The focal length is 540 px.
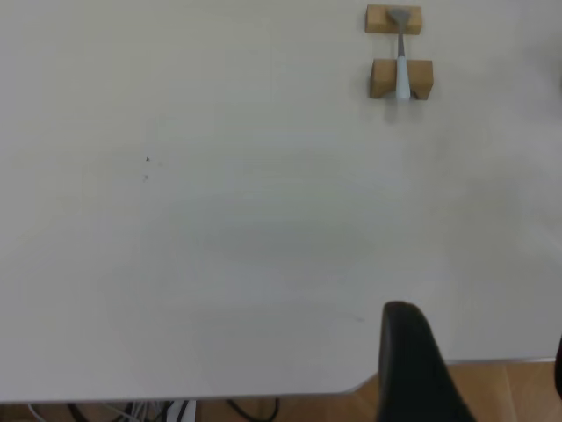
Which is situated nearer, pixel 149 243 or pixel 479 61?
pixel 149 243

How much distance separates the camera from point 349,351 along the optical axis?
46.2cm

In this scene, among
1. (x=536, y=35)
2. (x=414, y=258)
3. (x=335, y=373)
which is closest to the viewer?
(x=335, y=373)

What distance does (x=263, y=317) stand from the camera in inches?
18.71

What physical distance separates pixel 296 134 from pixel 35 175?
26.4 centimetres

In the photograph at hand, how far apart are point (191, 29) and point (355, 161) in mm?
252

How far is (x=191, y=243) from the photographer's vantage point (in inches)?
19.94

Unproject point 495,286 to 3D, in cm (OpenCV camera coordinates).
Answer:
(18.7, 6.2, 48.6)

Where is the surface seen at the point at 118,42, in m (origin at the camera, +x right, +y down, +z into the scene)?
(-0.191, -0.198, 0.615)

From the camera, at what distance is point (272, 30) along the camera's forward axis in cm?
62.2

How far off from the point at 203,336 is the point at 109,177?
191 mm

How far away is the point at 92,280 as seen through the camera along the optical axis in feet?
1.613

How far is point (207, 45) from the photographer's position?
2.010 ft

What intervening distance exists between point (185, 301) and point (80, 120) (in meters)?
0.234

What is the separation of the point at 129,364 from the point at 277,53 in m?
0.364

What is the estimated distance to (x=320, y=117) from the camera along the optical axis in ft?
1.865

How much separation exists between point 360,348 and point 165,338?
169mm

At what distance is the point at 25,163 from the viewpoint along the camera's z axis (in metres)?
0.546

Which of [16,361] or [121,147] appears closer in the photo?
[16,361]

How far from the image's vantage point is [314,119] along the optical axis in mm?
567

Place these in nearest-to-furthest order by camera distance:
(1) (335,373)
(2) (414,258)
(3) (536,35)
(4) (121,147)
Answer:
(1) (335,373)
(2) (414,258)
(4) (121,147)
(3) (536,35)

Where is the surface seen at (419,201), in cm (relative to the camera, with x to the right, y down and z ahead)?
(12.9, -1.5, 52.3)

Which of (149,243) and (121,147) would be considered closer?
(149,243)
